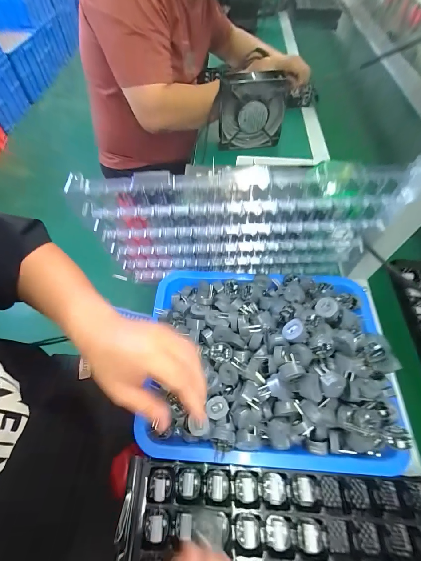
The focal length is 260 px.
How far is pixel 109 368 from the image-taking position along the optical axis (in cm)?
26.4

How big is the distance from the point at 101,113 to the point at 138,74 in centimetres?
21.0

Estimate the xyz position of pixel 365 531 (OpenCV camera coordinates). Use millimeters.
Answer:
(172, 280, 296)

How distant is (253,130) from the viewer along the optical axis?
0.659 metres

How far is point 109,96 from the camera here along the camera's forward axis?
658 mm

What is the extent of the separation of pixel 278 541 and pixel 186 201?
38.1 centimetres

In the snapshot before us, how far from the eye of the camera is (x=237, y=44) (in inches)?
35.36

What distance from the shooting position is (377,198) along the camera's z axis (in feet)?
0.970

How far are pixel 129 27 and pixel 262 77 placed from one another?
284 mm

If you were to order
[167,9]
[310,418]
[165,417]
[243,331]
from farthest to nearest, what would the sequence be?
[167,9] > [243,331] > [310,418] > [165,417]

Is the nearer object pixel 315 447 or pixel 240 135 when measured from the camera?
pixel 315 447

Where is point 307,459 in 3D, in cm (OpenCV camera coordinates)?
(11.2, 20.7, 30.6)

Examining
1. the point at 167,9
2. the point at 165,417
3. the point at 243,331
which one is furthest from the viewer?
the point at 167,9

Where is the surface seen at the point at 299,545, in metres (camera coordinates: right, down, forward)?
(0.094, 0.281, 0.280)

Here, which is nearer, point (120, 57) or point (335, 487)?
point (335, 487)

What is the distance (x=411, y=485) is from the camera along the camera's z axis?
0.985ft

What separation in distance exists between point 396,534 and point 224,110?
781 mm

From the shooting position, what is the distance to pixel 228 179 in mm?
269

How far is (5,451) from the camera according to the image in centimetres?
23.0

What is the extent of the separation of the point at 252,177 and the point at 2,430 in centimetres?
33.0

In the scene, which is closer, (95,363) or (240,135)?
(95,363)

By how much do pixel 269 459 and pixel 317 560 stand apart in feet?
0.303

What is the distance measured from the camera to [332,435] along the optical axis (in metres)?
0.315
